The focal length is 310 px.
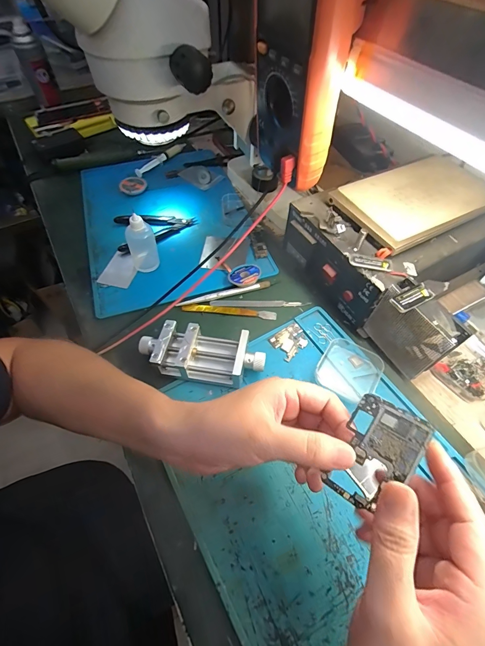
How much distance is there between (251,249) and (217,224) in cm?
7.8

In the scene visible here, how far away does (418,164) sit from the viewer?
412mm

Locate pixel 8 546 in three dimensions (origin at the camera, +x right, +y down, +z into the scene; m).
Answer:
(-0.305, 0.292, 0.407)

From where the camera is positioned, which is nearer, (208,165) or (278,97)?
(278,97)

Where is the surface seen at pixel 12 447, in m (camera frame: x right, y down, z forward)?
(-0.803, 0.436, 1.090)

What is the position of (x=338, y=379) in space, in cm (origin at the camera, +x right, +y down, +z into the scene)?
(10.8, 6.3, 34.9)

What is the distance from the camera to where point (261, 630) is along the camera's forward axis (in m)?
0.234

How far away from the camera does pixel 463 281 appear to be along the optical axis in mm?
434

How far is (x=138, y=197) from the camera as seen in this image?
1.741 ft

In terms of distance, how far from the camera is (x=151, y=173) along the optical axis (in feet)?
1.869

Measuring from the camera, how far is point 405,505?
0.172 metres

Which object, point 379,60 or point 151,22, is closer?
point 379,60

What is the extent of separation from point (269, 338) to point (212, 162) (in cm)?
40.4

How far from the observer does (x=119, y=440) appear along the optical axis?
0.268 metres

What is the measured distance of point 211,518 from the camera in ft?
0.904

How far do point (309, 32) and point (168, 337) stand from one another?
285 millimetres

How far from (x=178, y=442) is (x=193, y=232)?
1.173 ft

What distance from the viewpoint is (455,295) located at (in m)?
0.429

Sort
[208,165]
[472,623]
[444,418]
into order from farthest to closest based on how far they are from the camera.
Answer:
[208,165]
[444,418]
[472,623]

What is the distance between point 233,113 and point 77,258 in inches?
11.73

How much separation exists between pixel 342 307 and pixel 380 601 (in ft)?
0.950

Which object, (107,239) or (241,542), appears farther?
(107,239)

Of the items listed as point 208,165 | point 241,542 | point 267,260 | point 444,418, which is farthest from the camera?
point 208,165
